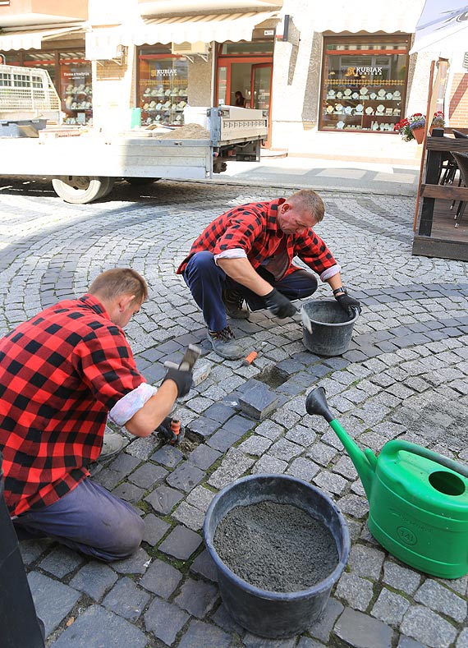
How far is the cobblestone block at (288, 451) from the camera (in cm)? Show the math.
Endpoints: (273, 443), (299, 455)
Real span ≈ 15.2 cm
Span in pixels = √((299 − 273)² + (455 − 443)²) = 29 px
Focal length ≈ 550 px
Depth = focal length × real span ÷ span in pixels = 550 × 15.2 ÷ 29 = 288.3 cm
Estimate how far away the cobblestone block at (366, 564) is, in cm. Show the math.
Endpoints: (349, 557), (382, 566)
Real span ≈ 14.3 cm
Span in pixels = √((382 − 349)² + (566 − 557)²) = 34 px
Depth = focal length × real span ÷ span in pixels = 550 × 14.3 ÷ 34 = 231.3 cm
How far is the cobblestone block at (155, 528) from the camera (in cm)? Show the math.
Endpoints: (160, 518), (146, 542)
Real span ≈ 12.5 cm
Span in pixels = √((160 − 146)² + (542 − 518)²) = 28 px
Depth = focal length × real span ÷ span in pixels = 550 × 12.5 ÷ 28 = 245.5 cm
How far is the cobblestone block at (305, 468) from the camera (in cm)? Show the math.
Endpoints: (291, 464), (316, 474)
Real span ≈ 14.0 cm
Span in pixels = √((316 − 291)² + (474 − 464)²) = 27 px
Depth = focal length × real span ÷ span in pixels = 550 × 14.0 ÷ 27 = 285.2 cm
